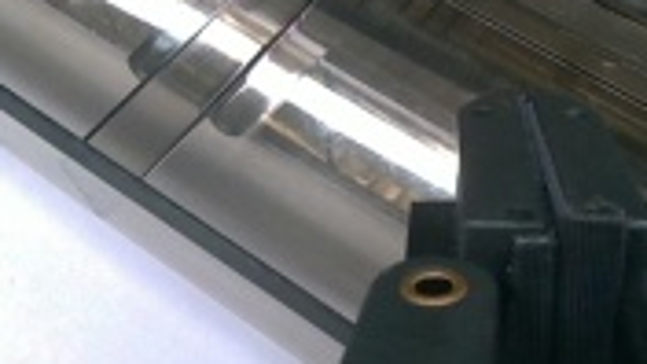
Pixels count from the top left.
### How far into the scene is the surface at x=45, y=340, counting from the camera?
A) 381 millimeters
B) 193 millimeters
B) 193 millimeters

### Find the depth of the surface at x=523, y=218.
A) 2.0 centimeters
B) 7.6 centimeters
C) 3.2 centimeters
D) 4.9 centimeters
B) 7.6 centimeters

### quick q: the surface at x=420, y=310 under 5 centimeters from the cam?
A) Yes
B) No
B) No

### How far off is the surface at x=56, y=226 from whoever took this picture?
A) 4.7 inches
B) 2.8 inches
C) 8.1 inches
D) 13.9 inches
C) 8.1 inches

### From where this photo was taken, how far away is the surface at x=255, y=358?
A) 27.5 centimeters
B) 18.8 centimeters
B) 18.8 centimeters

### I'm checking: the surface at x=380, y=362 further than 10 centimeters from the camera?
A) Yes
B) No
B) No

